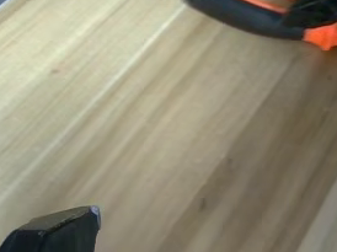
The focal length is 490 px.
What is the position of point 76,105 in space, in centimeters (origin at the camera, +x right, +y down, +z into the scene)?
(-5.1, -1.1, 28.8)

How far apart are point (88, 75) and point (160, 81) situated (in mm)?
43

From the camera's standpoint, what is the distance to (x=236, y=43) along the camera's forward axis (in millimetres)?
318

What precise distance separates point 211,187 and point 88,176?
2.58 inches

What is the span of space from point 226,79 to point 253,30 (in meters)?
0.035

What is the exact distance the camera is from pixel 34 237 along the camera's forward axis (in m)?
0.077

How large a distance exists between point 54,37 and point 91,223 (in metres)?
0.233

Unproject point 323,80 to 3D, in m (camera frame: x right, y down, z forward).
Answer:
(0.098, -0.029, 0.303)

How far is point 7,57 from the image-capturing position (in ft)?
1.007

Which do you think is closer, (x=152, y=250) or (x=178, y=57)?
(x=152, y=250)

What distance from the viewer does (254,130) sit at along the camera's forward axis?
0.925 ft

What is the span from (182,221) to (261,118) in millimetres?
80

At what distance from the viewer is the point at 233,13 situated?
12.05 inches

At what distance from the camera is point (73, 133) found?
277 millimetres

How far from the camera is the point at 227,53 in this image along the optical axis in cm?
31.3

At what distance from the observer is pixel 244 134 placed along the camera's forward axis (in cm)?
28.0

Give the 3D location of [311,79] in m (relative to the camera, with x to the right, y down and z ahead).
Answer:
(0.090, -0.030, 0.303)

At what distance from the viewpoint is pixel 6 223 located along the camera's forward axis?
247 millimetres

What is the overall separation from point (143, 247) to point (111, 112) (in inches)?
3.26

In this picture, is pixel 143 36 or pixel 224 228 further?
pixel 143 36
